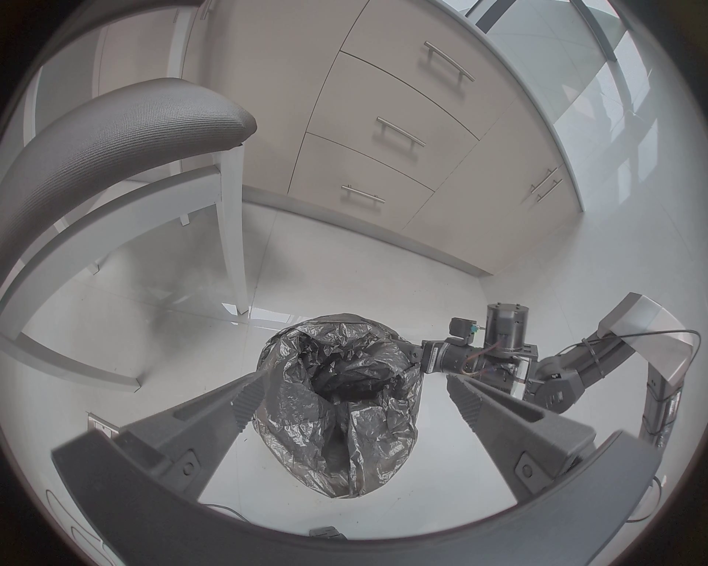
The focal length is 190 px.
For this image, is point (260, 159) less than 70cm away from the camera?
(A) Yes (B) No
A
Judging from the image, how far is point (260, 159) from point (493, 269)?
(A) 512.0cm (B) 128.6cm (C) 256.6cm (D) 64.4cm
B
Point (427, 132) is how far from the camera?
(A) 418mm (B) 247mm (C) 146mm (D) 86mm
A
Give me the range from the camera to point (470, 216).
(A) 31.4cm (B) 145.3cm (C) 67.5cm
C
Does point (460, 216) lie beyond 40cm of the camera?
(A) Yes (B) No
A
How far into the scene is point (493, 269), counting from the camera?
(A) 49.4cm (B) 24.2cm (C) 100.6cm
C
